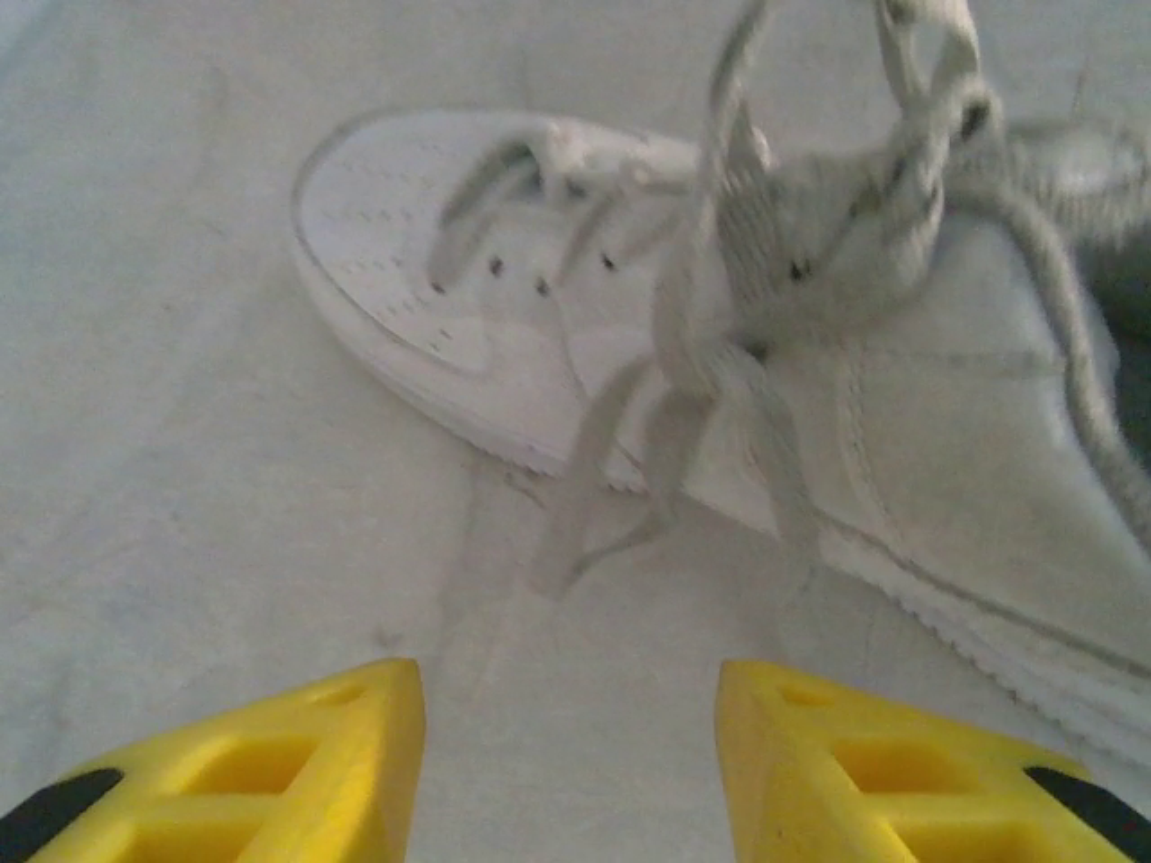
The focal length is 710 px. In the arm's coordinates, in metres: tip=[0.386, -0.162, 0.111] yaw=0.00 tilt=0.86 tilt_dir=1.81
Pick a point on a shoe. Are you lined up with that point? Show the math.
Shoe: pixel (882, 355)
Going straight down, the gripper lands at: (665, 703)
Gap right in the picture ≈ 0.044 m
Gap up in the picture ≈ 0.041 m
Picture right, in the arm's axes = (cos(yaw), sin(yaw)) = (cos(0.00), sin(0.00)) = (1.000, 0.000)
Picture up, in the arm's axes = (-sin(yaw), cos(yaw)) = (0.000, 1.000)
Move = gap right × picture right + gap up × picture up = 0.044 × (1.000, 0.000) + 0.041 × (0.000, 1.000) = (0.044, 0.041) m
Target = tip + move = (0.386, -0.162) + (0.044, 0.041) = (0.430, -0.121) m
Length of the move = √(0.044² + 0.041²) = 0.060 m
Lined up (within 0.02 m)? 0.060 ≥ 0.02, so no
